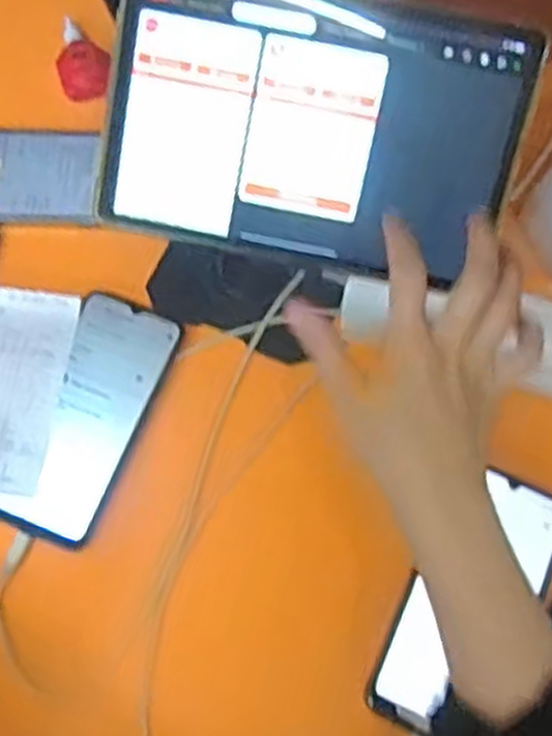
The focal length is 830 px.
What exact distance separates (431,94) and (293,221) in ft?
0.37

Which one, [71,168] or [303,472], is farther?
[71,168]

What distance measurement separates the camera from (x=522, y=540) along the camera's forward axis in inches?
21.46

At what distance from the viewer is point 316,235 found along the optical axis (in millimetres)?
529

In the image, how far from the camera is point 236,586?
1.702 ft

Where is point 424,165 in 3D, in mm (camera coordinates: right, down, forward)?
(91, -126, 513)

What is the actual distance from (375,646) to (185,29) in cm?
39.0

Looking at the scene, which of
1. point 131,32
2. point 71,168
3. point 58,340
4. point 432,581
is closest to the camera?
point 432,581

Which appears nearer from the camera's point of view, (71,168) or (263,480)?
(263,480)

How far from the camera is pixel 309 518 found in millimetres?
528

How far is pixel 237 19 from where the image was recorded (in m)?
0.49

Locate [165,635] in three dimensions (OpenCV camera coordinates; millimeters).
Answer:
(-67, 161, 508)

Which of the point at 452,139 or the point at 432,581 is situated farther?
the point at 452,139

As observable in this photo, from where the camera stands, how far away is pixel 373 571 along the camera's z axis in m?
0.52

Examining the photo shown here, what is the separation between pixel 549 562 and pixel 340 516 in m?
0.14

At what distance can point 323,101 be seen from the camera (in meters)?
0.50

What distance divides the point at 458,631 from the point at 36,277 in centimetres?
38.6

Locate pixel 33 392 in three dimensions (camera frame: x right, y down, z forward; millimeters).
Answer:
(-159, 16, 543)

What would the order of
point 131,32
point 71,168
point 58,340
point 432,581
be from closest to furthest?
point 432,581 < point 131,32 < point 58,340 < point 71,168

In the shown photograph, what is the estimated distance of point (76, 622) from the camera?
0.51 m

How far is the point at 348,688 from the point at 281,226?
284mm

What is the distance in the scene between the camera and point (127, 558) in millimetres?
521

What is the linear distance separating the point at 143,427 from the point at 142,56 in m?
0.23
